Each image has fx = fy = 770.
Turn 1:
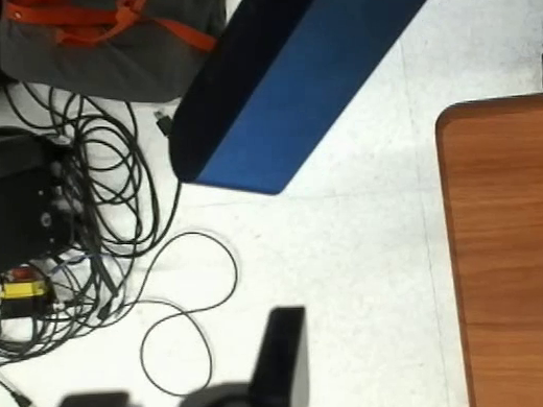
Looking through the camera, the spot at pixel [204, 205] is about 1.6 meters away.
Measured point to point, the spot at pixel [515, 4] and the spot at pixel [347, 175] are 0.4 meters apart.
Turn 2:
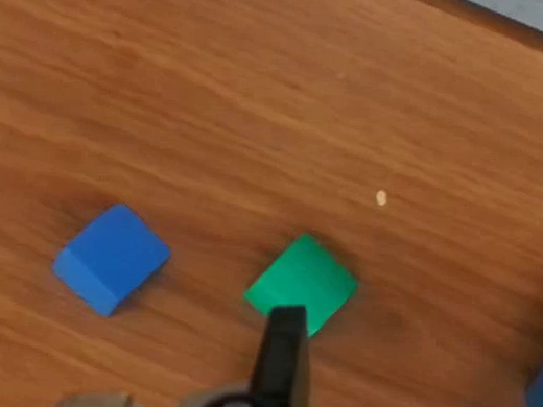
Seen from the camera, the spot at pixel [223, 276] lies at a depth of 0.3 meters.
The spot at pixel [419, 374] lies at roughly 0.3 meters from the camera.
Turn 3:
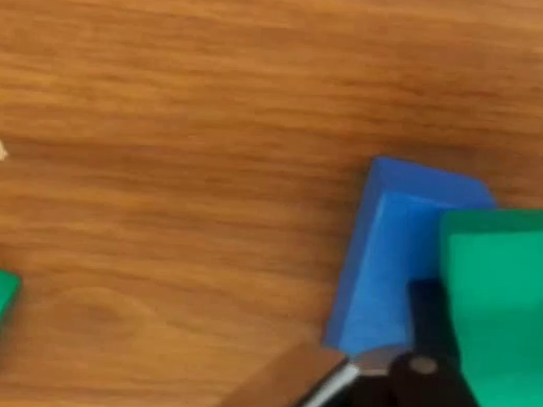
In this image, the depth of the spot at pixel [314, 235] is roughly 0.2 meters.
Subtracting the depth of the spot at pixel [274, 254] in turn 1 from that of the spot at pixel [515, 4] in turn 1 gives -0.3 meters.
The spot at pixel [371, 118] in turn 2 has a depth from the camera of 0.3 meters.
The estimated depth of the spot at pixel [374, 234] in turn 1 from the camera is 1.4 meters.
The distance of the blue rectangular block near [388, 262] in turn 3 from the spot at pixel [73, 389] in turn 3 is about 0.1 meters.
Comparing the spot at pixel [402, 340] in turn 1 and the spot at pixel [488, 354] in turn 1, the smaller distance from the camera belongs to the spot at pixel [488, 354] in turn 1.
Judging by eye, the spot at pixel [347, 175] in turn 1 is 1.4 meters from the camera.
